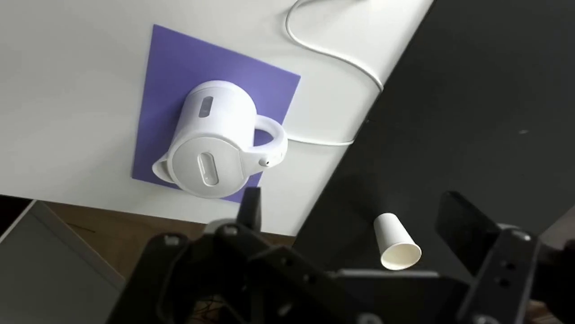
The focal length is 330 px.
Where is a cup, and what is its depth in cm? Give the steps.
Pixel: (391, 238)
Endpoints: (379, 252), (407, 232)
Apparent size = √((407 − 379)² + (252 − 232)²) = 34 px
True size ≈ 7.6 cm
Depth = focal length × true size / apparent size = 330 × 7.6 / 34 = 73.8 cm
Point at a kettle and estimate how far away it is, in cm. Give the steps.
Pixel: (219, 113)
Endpoints: (178, 122), (270, 167)
Apparent size = √((270 − 178)² + (167 − 122)²) = 102 px
True size ≈ 15.5 cm
Depth = focal length × true size / apparent size = 330 × 15.5 / 102 = 50.1 cm
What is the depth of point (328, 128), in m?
0.656
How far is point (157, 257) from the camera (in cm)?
9.9
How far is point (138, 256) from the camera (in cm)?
186.1
